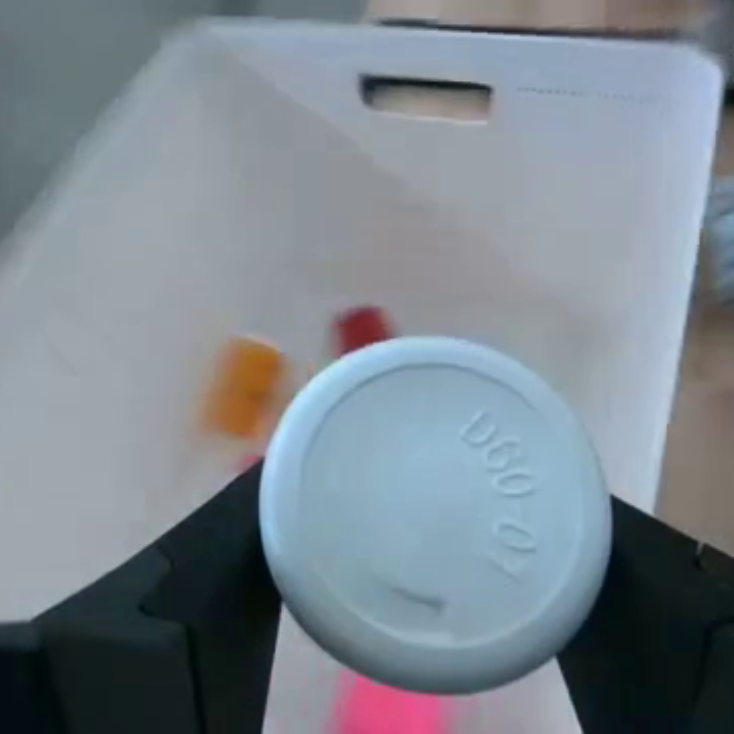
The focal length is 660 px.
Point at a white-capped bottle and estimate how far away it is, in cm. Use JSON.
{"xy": [433, 508], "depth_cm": 7.5}
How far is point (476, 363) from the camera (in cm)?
8.0
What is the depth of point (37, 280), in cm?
33.6
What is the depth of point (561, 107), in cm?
34.1
